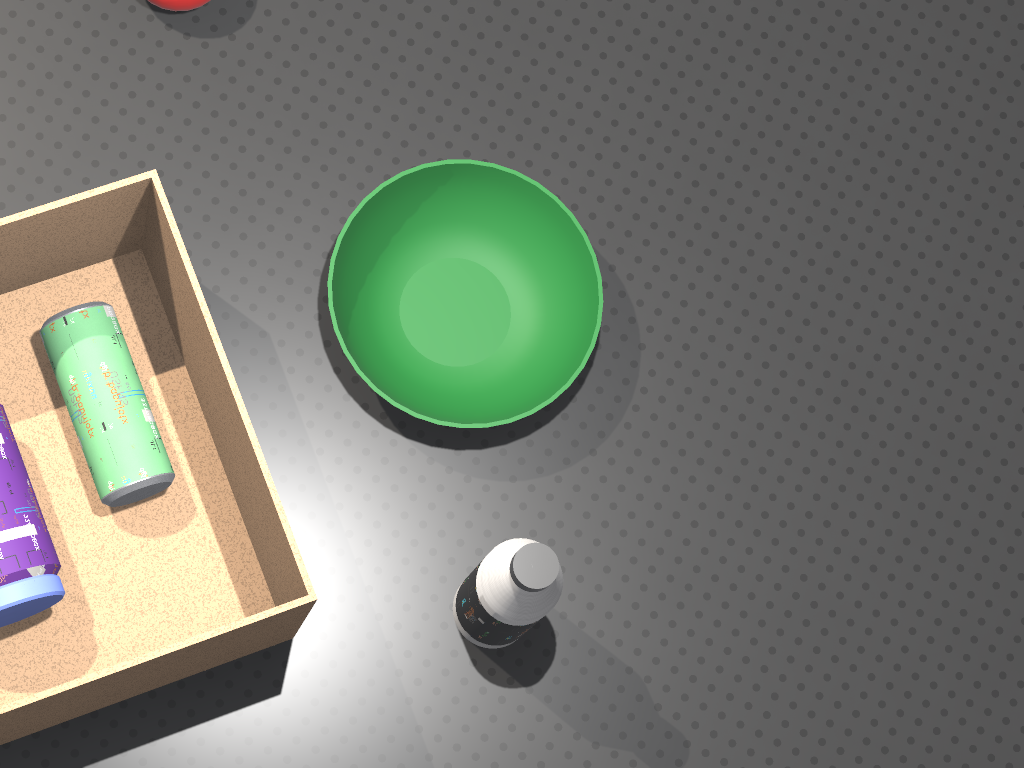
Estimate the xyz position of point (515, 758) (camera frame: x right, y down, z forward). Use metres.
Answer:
(0.002, 0.259, 1.945)

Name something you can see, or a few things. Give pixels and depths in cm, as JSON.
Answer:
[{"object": "bowl", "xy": [465, 293], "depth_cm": 201.3}, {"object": "can", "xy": [107, 403], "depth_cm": 189.8}]

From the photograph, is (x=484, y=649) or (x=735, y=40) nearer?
(x=484, y=649)

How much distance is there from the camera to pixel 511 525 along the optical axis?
6.505 ft

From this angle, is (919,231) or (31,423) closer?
(31,423)

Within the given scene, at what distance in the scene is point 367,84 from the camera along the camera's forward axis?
2.042m

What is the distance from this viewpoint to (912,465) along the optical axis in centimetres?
204.3

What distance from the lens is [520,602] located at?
5.978 feet

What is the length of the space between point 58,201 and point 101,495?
216mm

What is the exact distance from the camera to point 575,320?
1.991m

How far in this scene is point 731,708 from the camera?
1978 mm

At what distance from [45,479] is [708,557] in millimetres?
470

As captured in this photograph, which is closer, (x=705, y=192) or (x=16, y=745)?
(x=16, y=745)

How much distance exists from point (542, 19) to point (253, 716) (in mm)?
557

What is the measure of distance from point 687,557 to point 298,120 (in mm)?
421

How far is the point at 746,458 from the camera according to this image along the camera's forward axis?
2.023 meters

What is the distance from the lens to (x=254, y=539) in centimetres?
192.6

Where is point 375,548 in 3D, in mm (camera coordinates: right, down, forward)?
(-95, 115, 1963)
